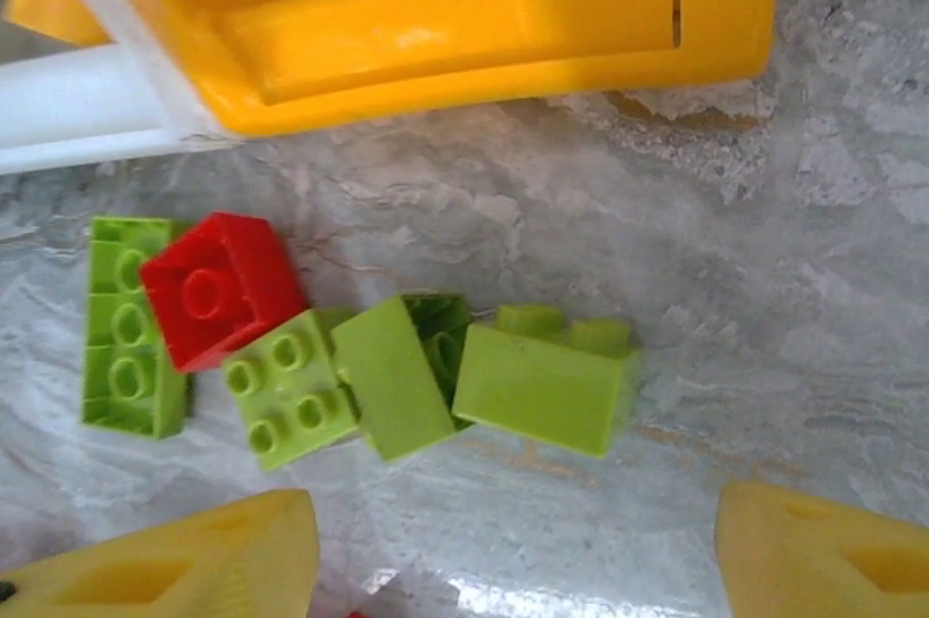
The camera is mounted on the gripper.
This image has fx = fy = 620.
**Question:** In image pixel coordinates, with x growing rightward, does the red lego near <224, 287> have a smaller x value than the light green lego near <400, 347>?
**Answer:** yes

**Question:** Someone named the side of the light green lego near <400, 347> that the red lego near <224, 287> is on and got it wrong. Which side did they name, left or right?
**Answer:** right

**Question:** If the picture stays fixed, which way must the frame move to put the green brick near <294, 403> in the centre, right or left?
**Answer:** left

